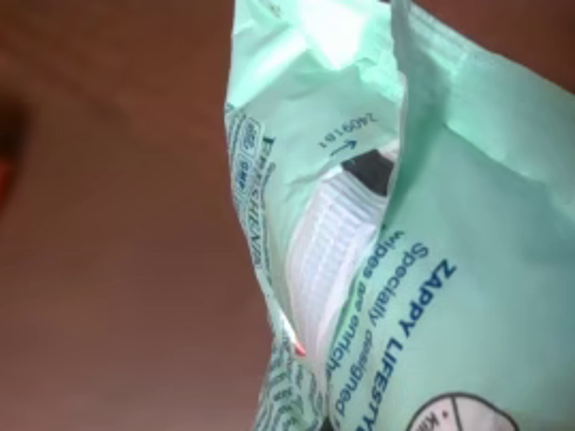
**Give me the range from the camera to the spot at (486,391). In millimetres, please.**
It's about 65 millimetres away.

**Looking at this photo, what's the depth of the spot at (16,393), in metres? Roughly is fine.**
It's about 0.36 metres away.

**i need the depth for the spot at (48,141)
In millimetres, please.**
384 millimetres.

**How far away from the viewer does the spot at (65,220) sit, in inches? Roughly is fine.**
15 inches from the camera.

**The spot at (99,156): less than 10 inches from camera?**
no

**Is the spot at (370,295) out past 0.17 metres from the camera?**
no

